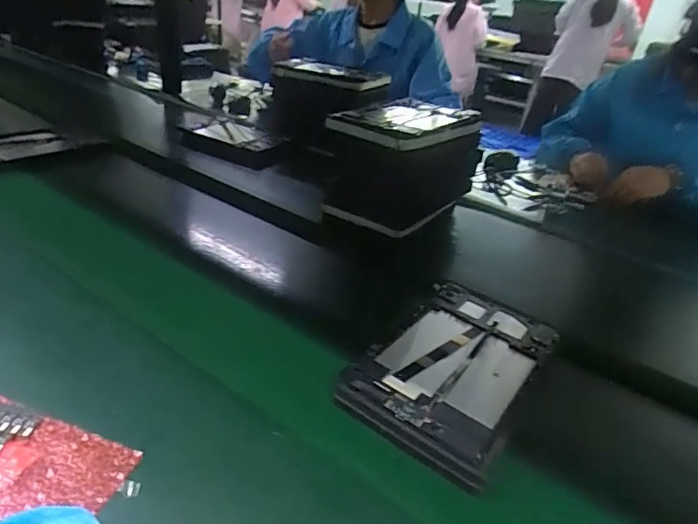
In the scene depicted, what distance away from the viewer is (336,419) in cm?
44.7

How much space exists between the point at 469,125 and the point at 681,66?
0.60m

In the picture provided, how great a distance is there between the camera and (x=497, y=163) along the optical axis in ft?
3.59

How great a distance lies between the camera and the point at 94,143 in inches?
37.39

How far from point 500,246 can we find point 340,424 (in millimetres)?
553

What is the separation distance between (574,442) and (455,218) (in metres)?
0.45

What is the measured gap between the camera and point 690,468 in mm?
472

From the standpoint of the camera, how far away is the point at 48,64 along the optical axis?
1722 mm

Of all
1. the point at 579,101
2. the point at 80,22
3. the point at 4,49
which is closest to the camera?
the point at 579,101

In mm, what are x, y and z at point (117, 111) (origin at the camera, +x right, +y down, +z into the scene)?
(-670, -437, 1393)

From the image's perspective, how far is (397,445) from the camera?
1.376ft

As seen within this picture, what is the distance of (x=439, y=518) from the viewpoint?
1.243 feet

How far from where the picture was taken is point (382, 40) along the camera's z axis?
119.5 centimetres

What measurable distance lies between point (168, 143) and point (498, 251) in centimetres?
74.9

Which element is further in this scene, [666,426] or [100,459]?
[666,426]

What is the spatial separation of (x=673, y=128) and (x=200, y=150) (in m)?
1.01

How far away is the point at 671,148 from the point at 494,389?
34.13 inches

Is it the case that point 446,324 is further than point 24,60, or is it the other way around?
point 24,60

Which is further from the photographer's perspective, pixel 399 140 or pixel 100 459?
pixel 399 140

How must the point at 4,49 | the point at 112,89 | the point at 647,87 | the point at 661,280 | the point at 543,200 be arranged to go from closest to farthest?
the point at 661,280 < the point at 543,200 < the point at 647,87 < the point at 112,89 < the point at 4,49

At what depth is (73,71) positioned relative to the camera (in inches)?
63.37

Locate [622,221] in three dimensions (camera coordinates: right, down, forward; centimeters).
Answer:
(56.6, -8.3, 99.5)

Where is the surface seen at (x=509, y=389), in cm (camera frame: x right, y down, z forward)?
(15.7, 12.5, 47.1)
